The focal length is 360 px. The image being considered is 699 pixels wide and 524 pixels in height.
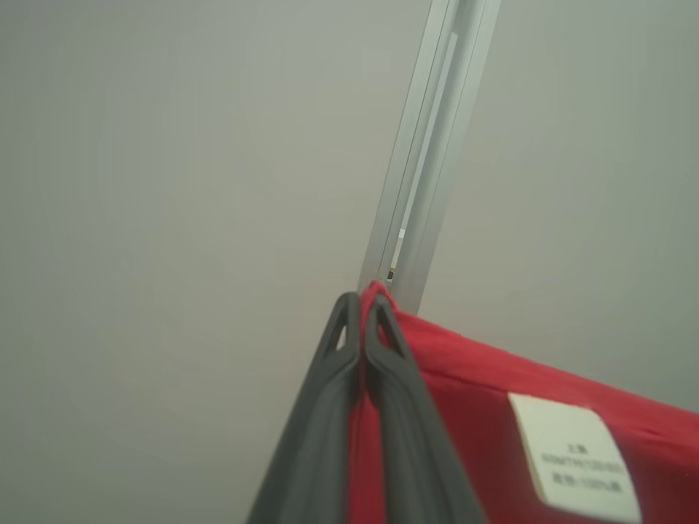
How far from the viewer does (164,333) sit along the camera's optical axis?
1.071 feet

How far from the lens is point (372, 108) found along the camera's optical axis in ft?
1.167

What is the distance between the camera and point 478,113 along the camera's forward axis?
383mm

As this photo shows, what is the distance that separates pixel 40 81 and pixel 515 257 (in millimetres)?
480

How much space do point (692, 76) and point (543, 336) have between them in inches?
16.29

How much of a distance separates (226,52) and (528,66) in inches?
12.69

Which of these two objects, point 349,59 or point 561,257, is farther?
point 561,257

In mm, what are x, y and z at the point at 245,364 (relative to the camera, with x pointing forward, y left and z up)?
(344, 97, -97)

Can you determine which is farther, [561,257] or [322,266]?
[561,257]

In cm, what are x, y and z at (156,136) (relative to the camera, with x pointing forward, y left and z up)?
(31.4, 16.7, 10.8)

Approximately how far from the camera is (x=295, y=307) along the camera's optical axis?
0.352 metres

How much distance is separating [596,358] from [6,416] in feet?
2.010

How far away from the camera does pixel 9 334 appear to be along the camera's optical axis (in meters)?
0.299

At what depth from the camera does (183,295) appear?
1.077 feet

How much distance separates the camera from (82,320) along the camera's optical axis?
1.020 ft

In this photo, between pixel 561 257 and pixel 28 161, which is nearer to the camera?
pixel 28 161

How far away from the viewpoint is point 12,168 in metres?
0.292
